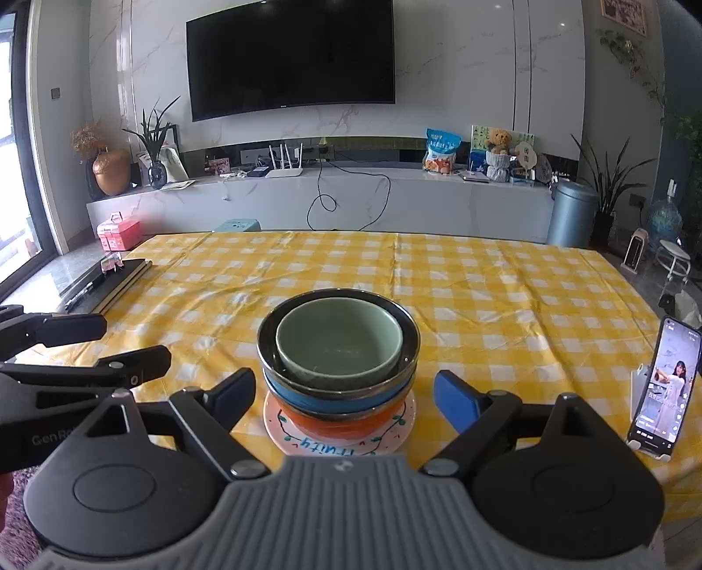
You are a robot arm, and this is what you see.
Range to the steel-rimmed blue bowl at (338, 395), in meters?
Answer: 0.201 meters
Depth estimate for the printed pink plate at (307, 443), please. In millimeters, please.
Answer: 269 millimeters
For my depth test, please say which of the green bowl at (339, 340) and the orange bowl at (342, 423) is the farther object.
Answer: The green bowl
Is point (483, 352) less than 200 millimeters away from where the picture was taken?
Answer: Nope
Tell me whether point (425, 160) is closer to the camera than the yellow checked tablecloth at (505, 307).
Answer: Nope
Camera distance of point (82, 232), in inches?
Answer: 75.7 inches
